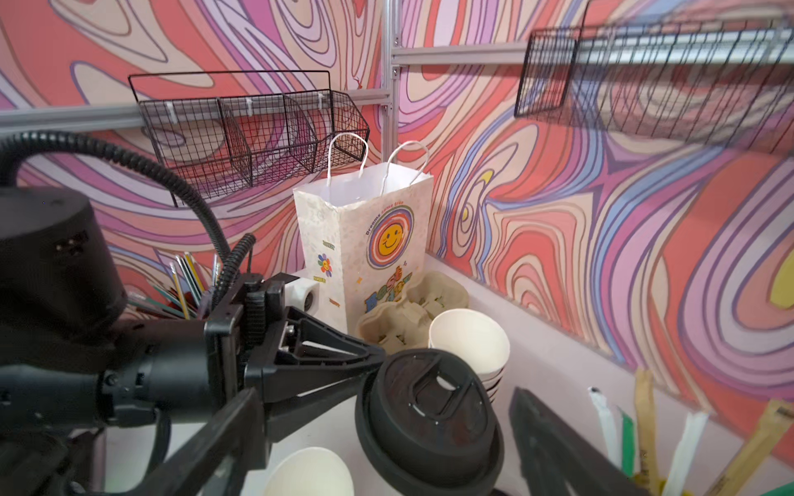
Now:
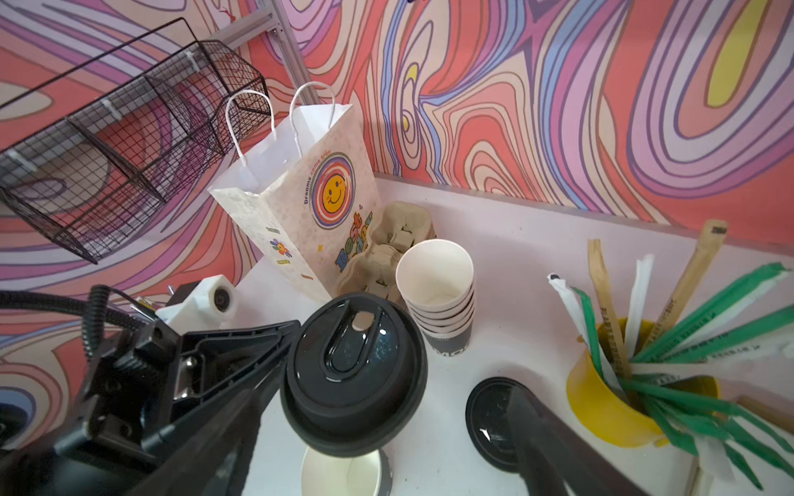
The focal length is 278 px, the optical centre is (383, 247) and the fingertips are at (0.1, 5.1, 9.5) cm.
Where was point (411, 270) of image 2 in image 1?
[444, 330]
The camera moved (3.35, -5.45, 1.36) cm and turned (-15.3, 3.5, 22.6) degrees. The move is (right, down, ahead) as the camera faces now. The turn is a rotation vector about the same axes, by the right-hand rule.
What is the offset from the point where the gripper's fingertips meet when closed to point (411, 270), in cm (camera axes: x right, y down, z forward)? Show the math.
Match in image 1: (444, 330)
Lens distortion: small, but non-square pixels can throw off triangulation
Depth ≈ 35.9 cm
Right of the camera ≈ 3.6 cm
Down from the camera ≈ 2.8 cm
From the fingertips = (right, down, depth) - fingertips = (3.6, 2.8, 35.9) - (0.1, 5.1, 9.5) = (3.5, -2.3, 26.4) cm
Between the fingers? no
